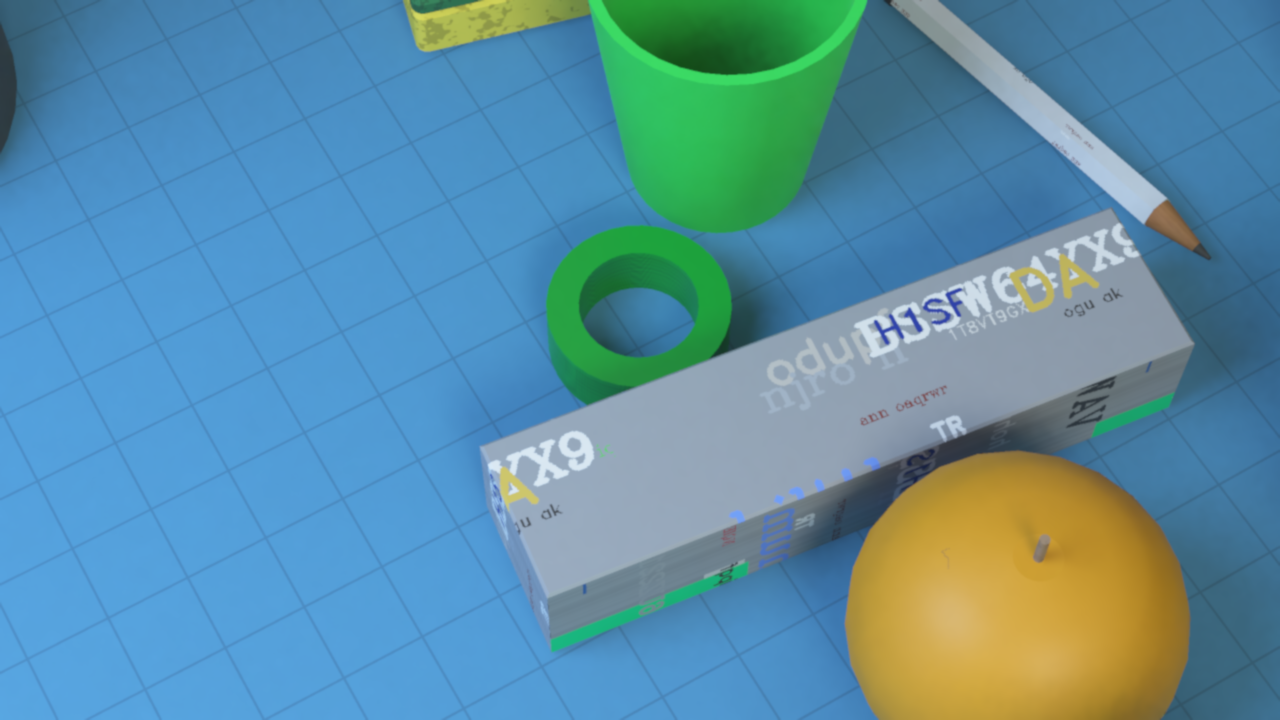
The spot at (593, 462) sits 62 centimetres from the camera.
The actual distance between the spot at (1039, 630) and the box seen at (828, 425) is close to 9 centimetres.
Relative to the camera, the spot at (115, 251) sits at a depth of 69 centimetres.
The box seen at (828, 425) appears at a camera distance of 63 centimetres.
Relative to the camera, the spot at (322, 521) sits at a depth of 66 centimetres.
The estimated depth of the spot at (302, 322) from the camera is 68 centimetres.
